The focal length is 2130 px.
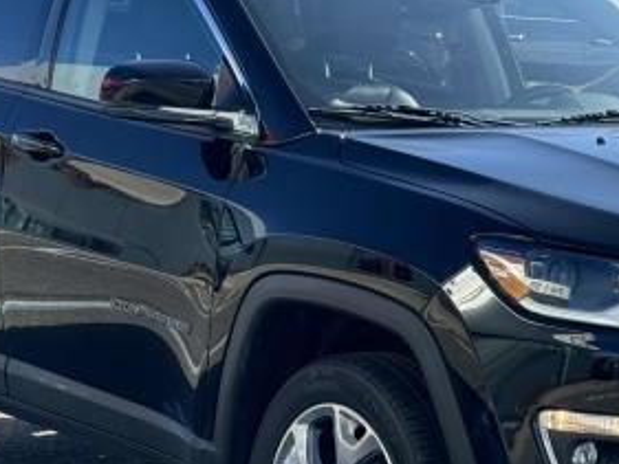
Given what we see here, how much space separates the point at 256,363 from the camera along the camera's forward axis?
5.27 metres

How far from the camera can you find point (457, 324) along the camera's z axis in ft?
15.0

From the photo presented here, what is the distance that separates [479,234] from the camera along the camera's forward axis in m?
4.61

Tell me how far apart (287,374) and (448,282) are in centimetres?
83

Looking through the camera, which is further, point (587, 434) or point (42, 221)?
point (42, 221)

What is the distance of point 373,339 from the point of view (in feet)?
16.6

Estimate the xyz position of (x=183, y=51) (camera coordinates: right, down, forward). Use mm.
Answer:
(-336, -485, 5756)

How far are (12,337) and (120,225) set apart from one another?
2.29 feet

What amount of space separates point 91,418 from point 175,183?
2.56 feet

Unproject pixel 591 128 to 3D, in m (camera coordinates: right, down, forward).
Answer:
(0.73, -0.27, 5.51)

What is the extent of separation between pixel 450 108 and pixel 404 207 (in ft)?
2.68

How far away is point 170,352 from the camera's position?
5.53 meters

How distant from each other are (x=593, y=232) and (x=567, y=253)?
0.24 ft

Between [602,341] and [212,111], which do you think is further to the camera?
[212,111]

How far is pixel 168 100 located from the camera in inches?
211

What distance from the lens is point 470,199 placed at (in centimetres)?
471

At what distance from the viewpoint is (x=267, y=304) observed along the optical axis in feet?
16.9

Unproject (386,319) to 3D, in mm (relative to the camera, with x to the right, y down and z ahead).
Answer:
(173, 198, 4771)

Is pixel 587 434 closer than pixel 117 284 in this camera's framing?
Yes

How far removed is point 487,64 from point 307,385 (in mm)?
1266

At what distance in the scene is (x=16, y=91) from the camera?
6.30m
